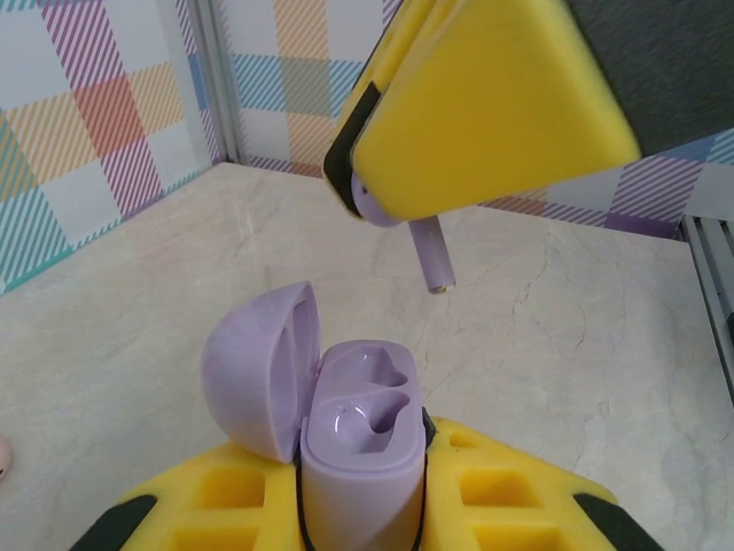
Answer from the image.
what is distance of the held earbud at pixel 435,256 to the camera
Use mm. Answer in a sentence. Looking through the camera, the held earbud at pixel 435,256 is about 91 millimetres away.
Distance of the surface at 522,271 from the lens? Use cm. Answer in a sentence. The surface at 522,271 sits 51.4 centimetres from the camera.
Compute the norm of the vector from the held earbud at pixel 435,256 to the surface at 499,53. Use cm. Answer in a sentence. The distance from the held earbud at pixel 435,256 to the surface at 499,53 is 4.1 centimetres.
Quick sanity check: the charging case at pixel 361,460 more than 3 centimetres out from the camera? Yes.
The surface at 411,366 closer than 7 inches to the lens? Yes.
